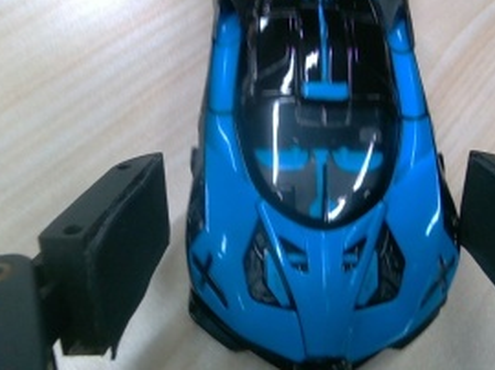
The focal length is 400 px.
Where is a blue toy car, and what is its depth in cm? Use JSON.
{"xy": [321, 246], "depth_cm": 9.6}
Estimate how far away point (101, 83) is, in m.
0.138
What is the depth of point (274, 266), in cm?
9.5
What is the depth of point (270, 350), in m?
0.092
